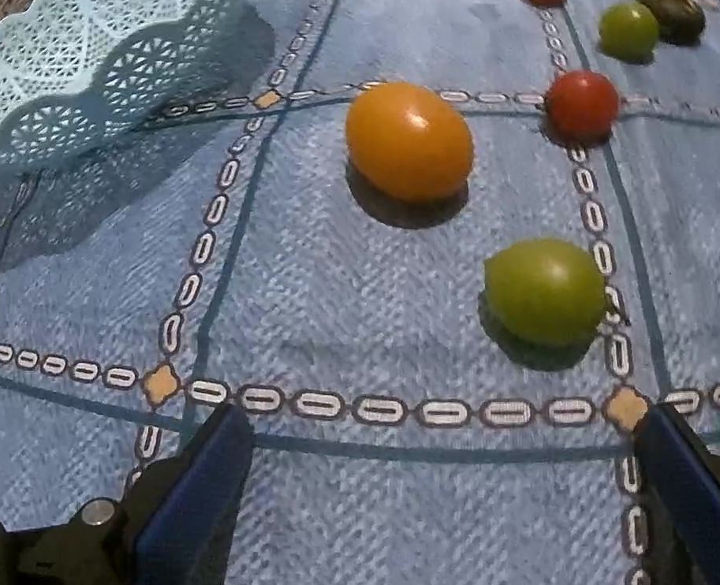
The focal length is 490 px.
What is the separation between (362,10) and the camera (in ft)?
0.749

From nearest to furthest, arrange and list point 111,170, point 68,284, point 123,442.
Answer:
point 123,442 → point 68,284 → point 111,170

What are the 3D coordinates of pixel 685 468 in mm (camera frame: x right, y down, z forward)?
(62, 36, 75)

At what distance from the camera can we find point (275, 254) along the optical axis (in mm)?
147

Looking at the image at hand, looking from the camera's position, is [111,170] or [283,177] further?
[111,170]

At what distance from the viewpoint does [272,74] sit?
0.204m

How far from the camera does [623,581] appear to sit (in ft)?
0.279

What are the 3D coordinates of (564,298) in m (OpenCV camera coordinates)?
(0.046, 0.002, 0.104)

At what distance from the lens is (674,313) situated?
11.7 centimetres

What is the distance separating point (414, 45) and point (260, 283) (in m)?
0.137

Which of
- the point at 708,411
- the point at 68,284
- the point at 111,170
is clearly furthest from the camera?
the point at 111,170

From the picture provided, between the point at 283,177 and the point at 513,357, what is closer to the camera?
the point at 513,357

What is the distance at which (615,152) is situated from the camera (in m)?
0.152

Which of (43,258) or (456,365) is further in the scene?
(43,258)

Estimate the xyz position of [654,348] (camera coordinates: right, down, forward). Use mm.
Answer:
(79, 16, 113)

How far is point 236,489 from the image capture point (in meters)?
0.105

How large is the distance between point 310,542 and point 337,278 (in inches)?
2.85

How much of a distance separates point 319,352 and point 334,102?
10.6cm

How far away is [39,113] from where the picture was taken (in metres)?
0.131

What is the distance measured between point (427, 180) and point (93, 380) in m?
0.118

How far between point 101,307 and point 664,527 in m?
0.176

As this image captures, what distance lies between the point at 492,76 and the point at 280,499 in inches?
6.93

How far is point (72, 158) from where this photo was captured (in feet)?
0.632
